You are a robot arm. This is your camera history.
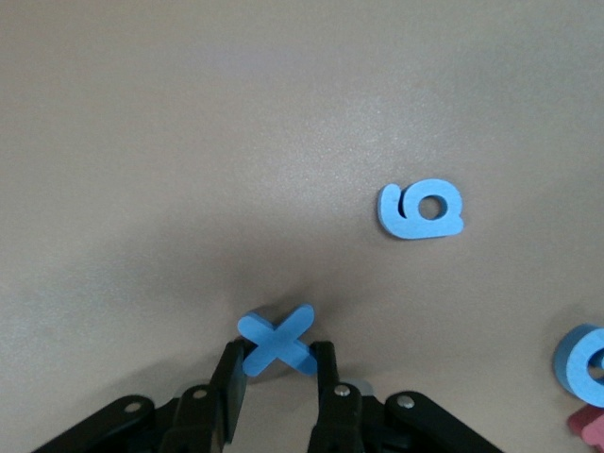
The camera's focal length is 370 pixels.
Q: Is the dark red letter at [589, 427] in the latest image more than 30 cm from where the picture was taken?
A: no
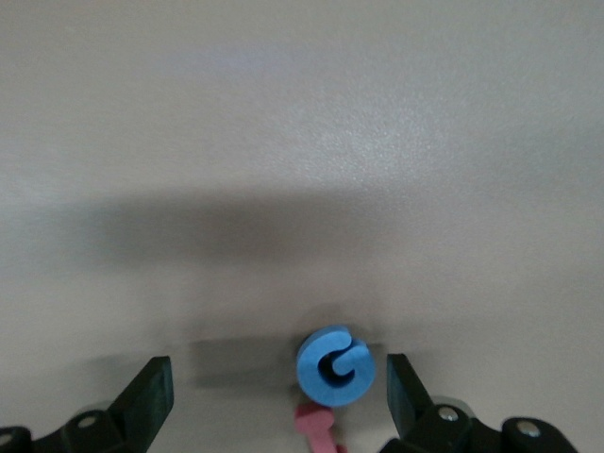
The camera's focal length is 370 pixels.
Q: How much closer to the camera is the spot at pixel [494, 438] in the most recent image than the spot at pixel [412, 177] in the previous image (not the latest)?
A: 5.1 cm
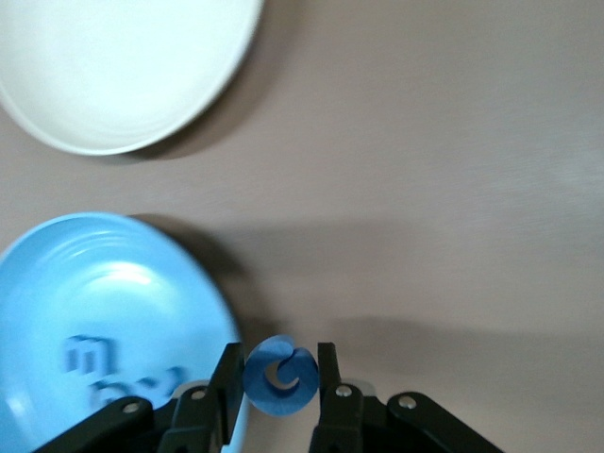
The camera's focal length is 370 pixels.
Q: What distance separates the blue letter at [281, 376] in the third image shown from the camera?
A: 14.6 cm
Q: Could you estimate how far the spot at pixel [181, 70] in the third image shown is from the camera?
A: 22.8 cm
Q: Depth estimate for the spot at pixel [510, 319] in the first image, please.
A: 15.3 cm
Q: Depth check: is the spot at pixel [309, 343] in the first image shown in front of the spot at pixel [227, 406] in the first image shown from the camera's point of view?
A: no
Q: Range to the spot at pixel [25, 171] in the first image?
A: 15.3 cm
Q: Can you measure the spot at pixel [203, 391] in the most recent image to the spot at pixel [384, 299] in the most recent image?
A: 11.4 cm
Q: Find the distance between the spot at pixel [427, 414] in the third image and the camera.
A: 10.2 cm
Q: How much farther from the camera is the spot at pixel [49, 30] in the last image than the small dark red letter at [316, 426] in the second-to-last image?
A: 10.1 cm
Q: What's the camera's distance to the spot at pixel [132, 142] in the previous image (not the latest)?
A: 14.6 cm
